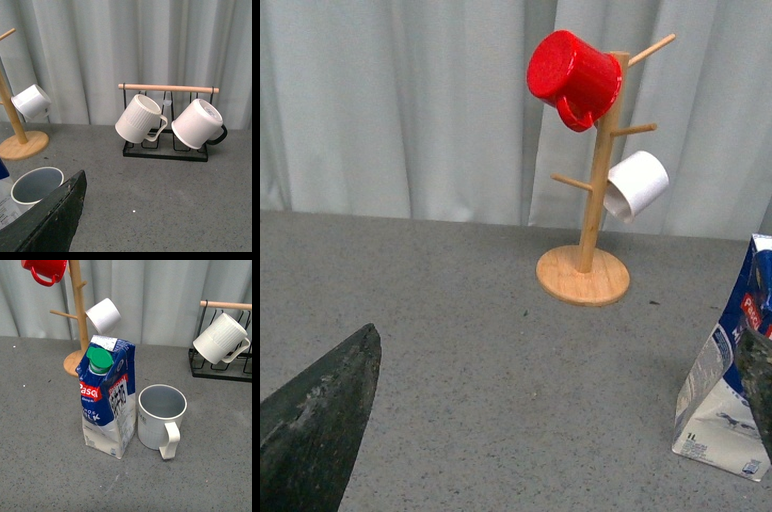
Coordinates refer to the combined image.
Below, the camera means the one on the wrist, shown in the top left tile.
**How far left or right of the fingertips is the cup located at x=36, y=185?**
21.6 centimetres to the left.

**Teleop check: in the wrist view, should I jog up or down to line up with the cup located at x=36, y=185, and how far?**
20.9 centimetres down.

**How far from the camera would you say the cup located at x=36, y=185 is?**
About 37.7 centimetres.

